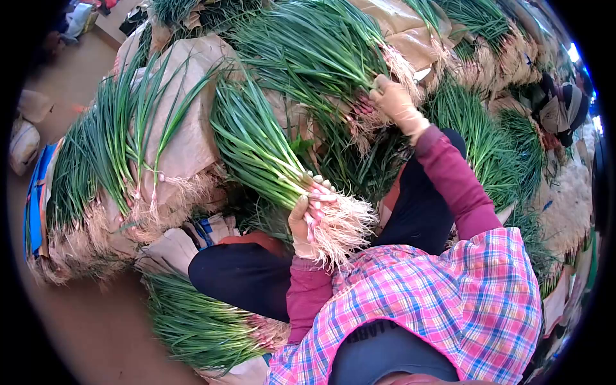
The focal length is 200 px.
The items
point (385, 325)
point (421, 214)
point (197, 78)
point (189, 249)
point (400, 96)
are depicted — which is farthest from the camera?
point (189, 249)

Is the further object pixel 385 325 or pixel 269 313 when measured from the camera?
pixel 269 313

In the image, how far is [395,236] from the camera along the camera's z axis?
18.41 inches

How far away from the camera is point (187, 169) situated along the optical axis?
1.467 feet

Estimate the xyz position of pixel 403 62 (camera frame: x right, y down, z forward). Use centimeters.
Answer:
(25.6, -33.5, 40.7)

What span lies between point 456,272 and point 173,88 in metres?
0.812

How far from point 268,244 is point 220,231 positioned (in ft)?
0.684

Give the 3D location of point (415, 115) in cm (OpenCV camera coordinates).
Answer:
(21.0, -14.0, 32.6)

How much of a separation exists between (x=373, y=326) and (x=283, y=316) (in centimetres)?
23.7

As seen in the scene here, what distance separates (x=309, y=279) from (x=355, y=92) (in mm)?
492

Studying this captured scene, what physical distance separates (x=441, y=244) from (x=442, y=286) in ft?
0.822

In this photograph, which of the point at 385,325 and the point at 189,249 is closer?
the point at 385,325

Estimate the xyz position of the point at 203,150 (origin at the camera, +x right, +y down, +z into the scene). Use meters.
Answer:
(-0.287, -0.099, 0.481)

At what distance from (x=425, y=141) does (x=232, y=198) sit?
1.944ft

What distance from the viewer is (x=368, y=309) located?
23.3 cm

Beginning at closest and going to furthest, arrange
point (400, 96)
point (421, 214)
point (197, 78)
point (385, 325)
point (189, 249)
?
1. point (385, 325)
2. point (400, 96)
3. point (421, 214)
4. point (197, 78)
5. point (189, 249)

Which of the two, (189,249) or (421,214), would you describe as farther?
(189,249)

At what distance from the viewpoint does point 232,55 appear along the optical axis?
0.589m

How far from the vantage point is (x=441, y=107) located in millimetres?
546

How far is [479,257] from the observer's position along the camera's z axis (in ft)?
0.594

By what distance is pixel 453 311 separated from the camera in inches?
6.00

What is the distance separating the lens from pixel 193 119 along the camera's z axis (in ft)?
1.549

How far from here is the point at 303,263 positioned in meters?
0.373
